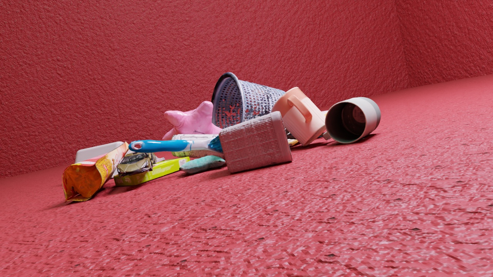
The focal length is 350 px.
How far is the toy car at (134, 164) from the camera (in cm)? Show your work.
Edge pixels: (116, 166), (156, 159)
Physical size ≈ 8.5 cm
Size in pixels = √((156 − 116)² + (166 − 159)²) = 41 px
Depth = focal length × physical size / size in pixels = 350 × 8.5 / 41 = 72.6 cm
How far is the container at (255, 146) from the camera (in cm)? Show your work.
Edge pixels: (222, 151), (286, 134)
Physical size ≈ 12.0 cm
Size in pixels = √((286 − 222)² + (151 − 134)²) = 66 px
Depth = focal length × physical size / size in pixels = 350 × 12.0 / 66 = 63.6 cm
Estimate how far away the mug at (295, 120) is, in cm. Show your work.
Edge pixels: (281, 96), (319, 136)
Physical size ≈ 11.7 cm
Size in pixels = √((319 − 281)² + (136 − 96)²) = 55 px
Depth = focal length × physical size / size in pixels = 350 × 11.7 / 55 = 74.5 cm
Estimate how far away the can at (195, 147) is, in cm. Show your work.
Edge pixels: (171, 152), (222, 152)
Physical size ≈ 12.4 cm
Size in pixels = 222 − 171 = 51 px
Depth = focal length × physical size / size in pixels = 350 × 12.4 / 51 = 85.1 cm
